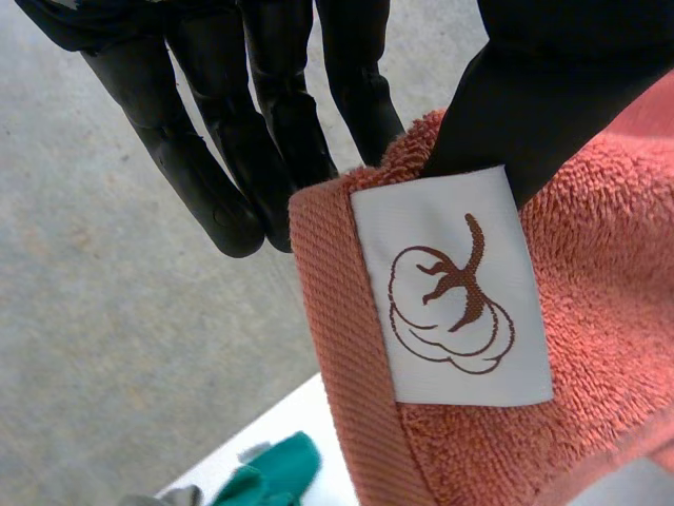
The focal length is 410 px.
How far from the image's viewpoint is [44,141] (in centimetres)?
56.5

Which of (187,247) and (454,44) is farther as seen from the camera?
(454,44)

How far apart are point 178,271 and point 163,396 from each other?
20.1 centimetres

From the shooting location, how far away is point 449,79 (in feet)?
2.841

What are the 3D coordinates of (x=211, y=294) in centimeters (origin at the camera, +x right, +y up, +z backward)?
(-20.7, -6.2, -67.5)

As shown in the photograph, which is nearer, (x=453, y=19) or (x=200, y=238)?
(x=200, y=238)

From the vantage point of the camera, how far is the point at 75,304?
59.2 cm

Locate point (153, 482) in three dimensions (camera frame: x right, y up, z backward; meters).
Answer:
(-0.295, -0.360, -0.654)

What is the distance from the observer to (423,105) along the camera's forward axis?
84.9cm

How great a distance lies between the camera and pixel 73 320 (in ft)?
1.943

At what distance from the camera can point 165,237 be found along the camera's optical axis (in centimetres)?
64.1

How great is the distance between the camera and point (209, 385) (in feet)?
2.238

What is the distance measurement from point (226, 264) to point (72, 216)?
23.0 centimetres

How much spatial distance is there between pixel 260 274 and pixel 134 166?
0.849 ft

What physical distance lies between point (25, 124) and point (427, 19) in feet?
2.396

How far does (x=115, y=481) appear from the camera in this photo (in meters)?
0.630

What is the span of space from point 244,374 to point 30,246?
371mm

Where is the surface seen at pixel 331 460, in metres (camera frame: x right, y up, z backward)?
(-0.008, -0.226, -0.457)

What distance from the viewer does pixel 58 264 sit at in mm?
581

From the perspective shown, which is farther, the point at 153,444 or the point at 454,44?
the point at 454,44

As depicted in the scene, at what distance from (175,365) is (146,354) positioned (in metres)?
0.046
